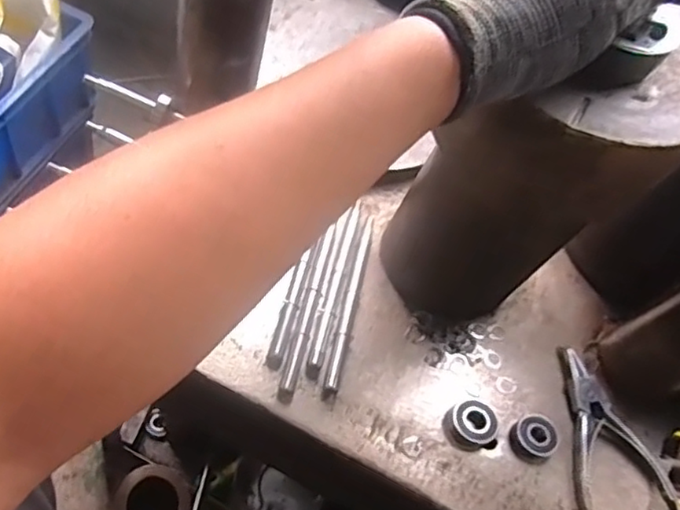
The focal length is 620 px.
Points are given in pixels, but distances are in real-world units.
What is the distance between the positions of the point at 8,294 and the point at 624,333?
1.605ft

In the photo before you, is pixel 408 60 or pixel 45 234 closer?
pixel 45 234

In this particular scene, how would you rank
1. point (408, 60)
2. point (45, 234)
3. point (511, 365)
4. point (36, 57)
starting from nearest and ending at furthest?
point (45, 234) → point (408, 60) → point (511, 365) → point (36, 57)

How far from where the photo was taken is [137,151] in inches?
9.22

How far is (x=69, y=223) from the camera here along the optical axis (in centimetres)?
20.0

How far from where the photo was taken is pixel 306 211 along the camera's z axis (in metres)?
0.273

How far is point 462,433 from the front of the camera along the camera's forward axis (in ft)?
1.582

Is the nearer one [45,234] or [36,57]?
[45,234]

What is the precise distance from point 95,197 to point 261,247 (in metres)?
0.072

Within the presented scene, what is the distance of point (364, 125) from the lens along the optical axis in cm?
27.9

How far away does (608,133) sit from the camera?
361mm

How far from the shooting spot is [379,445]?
18.37 inches

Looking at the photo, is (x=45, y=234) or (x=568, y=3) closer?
(x=45, y=234)

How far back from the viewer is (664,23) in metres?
0.385

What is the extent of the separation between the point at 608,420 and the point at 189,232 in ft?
1.333

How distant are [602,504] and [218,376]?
29.1 cm

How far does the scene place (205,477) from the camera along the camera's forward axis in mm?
789

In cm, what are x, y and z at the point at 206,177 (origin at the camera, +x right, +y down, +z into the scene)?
(-5.3, -2.9, 23.3)

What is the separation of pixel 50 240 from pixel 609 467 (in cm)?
45.6

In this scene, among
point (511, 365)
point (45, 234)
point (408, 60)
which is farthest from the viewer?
point (511, 365)

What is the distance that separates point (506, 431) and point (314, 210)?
300mm

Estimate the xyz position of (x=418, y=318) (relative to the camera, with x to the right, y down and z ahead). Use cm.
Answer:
(5.6, 5.4, 53.1)

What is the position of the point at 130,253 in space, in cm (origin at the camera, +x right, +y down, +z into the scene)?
(-7.4, 0.0, 20.8)
